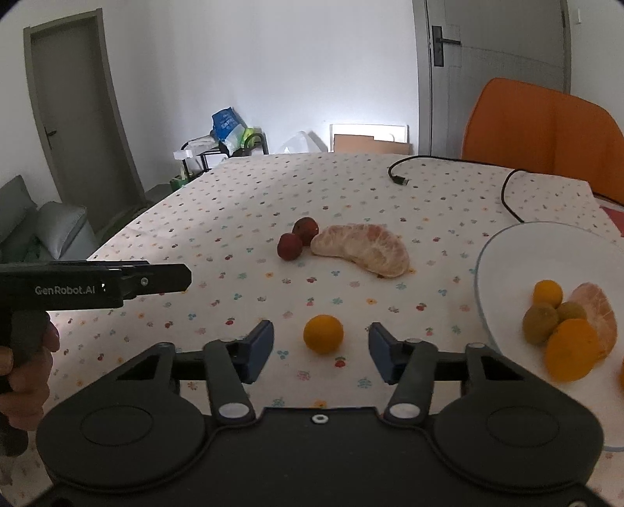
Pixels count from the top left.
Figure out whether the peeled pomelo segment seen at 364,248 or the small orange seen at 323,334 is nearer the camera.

The small orange.

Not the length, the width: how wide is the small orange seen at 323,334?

About 2.6 cm.

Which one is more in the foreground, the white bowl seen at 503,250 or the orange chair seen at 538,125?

The white bowl.

